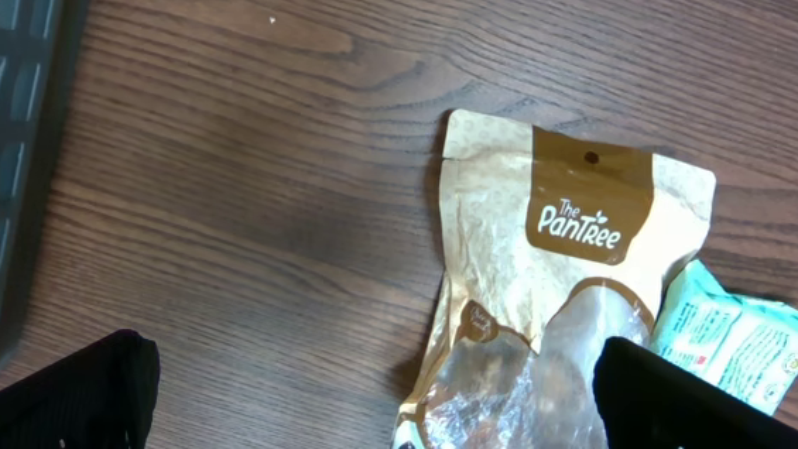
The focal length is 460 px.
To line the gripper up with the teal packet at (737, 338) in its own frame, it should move 8 in right and 4 in down.
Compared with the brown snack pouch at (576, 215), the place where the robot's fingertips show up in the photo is lower.
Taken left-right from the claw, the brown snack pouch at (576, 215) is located 4 in right.
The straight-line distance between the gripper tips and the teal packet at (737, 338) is 10 in.
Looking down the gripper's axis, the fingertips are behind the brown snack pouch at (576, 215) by 5 in.
